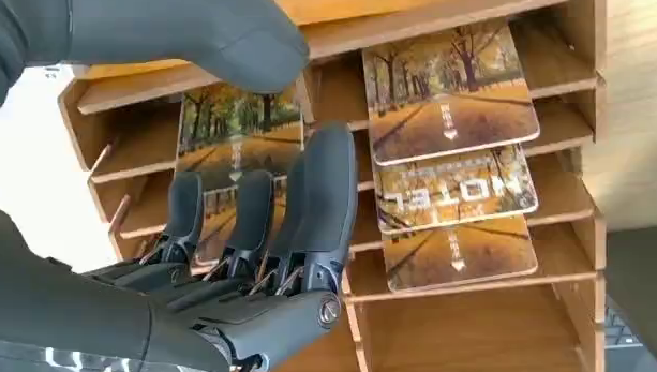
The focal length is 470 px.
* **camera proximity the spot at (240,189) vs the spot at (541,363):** The spot at (240,189).
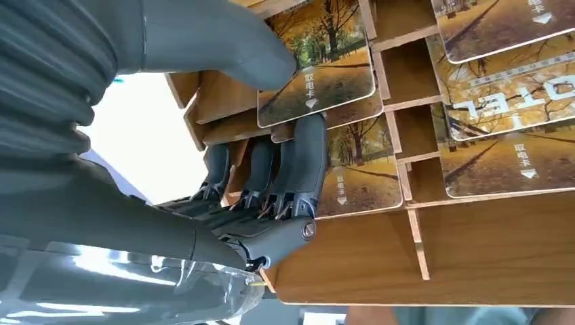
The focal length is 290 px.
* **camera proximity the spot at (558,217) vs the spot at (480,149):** The spot at (480,149).
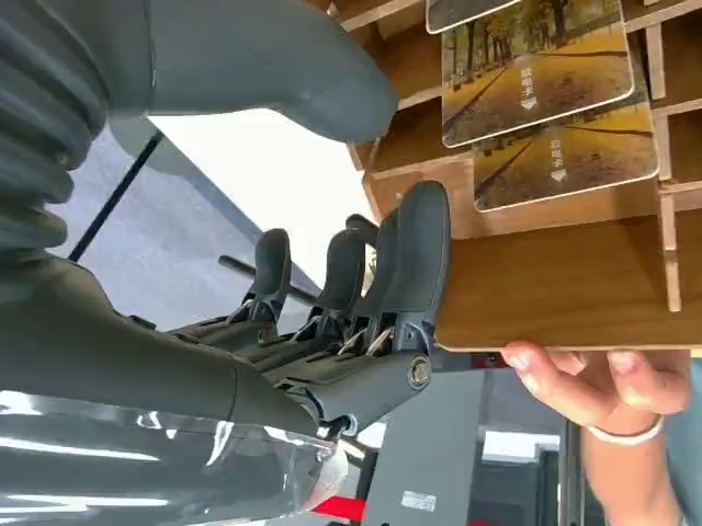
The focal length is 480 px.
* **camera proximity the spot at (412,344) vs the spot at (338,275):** The spot at (412,344).
